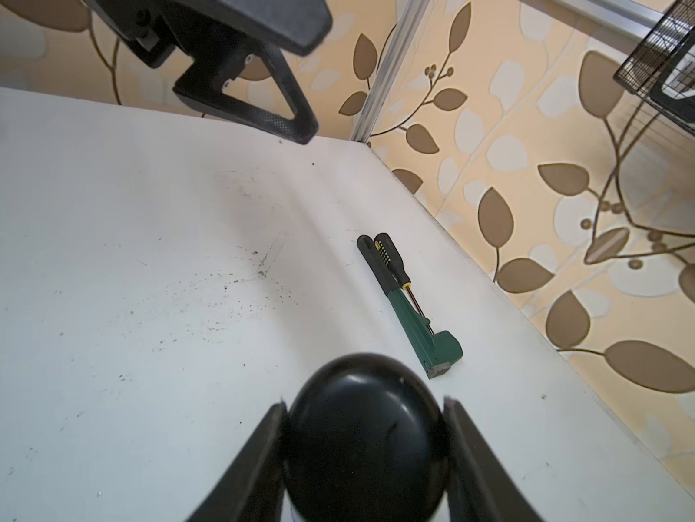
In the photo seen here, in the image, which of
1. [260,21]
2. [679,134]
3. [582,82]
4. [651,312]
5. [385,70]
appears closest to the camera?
[260,21]

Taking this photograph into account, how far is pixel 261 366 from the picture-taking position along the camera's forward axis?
28.4cm

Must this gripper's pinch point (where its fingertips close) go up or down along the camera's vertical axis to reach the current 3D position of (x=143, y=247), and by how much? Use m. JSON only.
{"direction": "up", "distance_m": 0.062}

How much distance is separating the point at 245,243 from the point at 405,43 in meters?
0.621

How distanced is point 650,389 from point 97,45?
3.231ft

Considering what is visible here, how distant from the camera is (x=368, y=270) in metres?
0.444

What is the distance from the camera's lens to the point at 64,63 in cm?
44.6

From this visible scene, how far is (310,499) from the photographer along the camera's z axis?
0.078 metres

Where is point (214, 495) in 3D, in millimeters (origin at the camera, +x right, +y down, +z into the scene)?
(-28, 46, 63)

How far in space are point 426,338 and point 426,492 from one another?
310 millimetres

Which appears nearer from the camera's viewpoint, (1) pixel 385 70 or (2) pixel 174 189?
(2) pixel 174 189

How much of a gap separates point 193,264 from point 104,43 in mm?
389

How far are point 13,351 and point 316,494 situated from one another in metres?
0.271

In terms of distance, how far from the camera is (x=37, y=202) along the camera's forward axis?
303mm

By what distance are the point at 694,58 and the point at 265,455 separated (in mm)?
485

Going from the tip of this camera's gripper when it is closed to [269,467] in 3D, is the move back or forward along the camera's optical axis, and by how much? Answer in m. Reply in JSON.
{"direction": "back", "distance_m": 0.018}

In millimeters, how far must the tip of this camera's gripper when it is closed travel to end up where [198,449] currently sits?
191

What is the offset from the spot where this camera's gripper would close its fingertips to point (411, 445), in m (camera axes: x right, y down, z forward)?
(0.012, -0.004, -0.019)

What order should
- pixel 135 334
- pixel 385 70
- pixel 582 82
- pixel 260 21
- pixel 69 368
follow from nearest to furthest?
pixel 260 21 < pixel 69 368 < pixel 135 334 < pixel 582 82 < pixel 385 70

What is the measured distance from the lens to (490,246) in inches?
23.77

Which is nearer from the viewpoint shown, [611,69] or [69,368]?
[69,368]

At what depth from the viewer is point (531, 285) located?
55.3 cm

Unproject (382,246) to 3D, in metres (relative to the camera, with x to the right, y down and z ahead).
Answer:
(0.057, -0.021, 0.459)

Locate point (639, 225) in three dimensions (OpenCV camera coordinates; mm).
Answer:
(450, -51, 428)

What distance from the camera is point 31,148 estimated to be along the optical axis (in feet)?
1.121

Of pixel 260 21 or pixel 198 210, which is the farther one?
pixel 198 210

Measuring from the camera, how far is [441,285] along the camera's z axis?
0.498 metres
